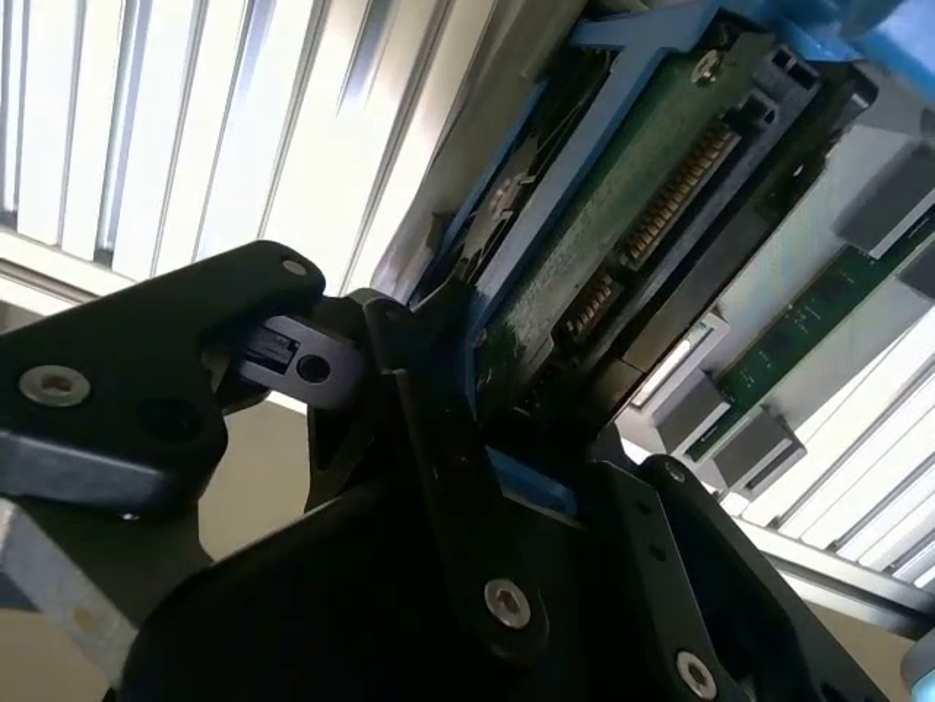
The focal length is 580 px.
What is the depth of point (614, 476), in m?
0.102
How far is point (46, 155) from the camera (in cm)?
24.2
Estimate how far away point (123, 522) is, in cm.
6.5
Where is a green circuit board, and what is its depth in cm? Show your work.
Pixel: (852, 277)
Opposite edges: (787, 307), (820, 341)
Apparent size = √((820 - 787)² + (341 - 307)²) = 47 px
Actual size ≈ 1.9 cm
Distance = focal length × actual size / apparent size = 580 × 1.9 / 47 = 23.4 cm
